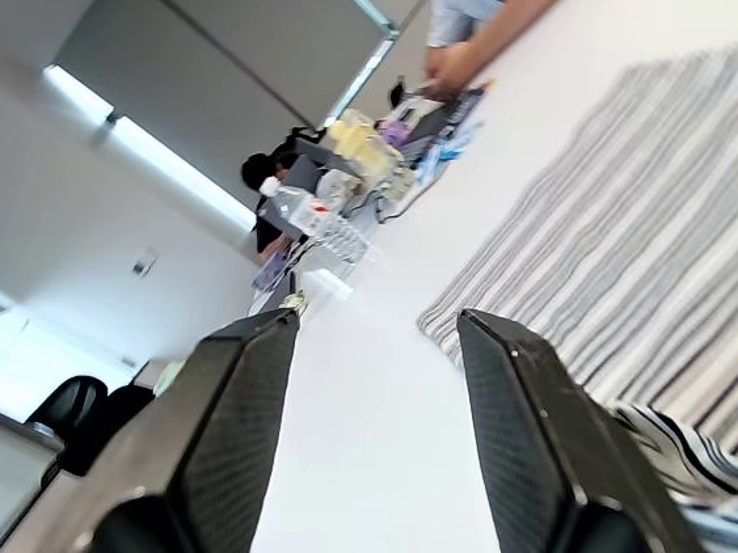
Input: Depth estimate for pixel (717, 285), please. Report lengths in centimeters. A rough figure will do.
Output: 19 centimeters.
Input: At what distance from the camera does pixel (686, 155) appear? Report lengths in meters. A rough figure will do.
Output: 0.26 meters.
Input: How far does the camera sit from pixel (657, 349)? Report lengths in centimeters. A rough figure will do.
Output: 20 centimeters.
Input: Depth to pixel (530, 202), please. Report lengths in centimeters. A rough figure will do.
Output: 40 centimeters.
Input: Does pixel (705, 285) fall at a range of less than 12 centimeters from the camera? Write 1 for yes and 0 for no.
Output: 0
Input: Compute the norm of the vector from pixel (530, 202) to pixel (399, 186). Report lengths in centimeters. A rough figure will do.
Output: 45 centimeters.
